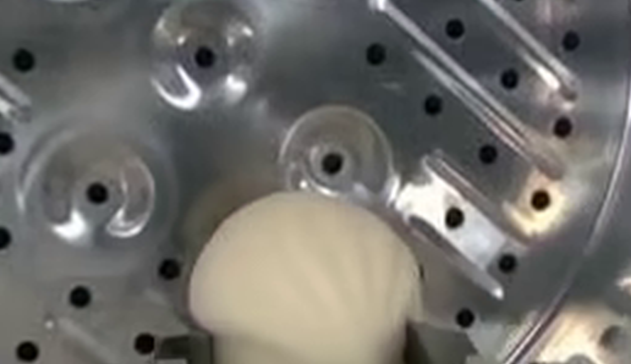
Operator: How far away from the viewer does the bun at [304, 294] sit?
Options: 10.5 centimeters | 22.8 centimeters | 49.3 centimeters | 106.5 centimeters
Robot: 22.8 centimeters
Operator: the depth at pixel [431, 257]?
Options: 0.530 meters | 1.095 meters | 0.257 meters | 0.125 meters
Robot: 0.257 meters
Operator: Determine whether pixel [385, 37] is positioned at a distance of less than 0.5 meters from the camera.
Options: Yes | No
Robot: Yes
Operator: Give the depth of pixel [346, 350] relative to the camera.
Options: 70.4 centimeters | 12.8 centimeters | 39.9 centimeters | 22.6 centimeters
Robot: 22.6 centimeters
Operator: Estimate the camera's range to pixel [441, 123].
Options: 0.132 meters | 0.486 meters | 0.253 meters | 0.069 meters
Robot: 0.253 meters
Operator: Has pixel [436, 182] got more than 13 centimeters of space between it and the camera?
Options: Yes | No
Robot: Yes
